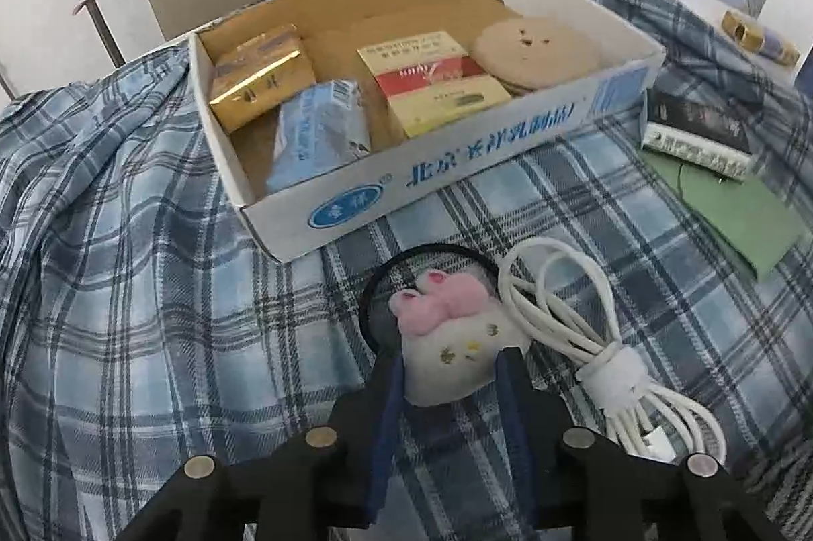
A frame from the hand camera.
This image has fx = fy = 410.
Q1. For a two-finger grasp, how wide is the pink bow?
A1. 3.0 cm

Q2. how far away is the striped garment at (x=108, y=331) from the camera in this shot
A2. 14.3 cm

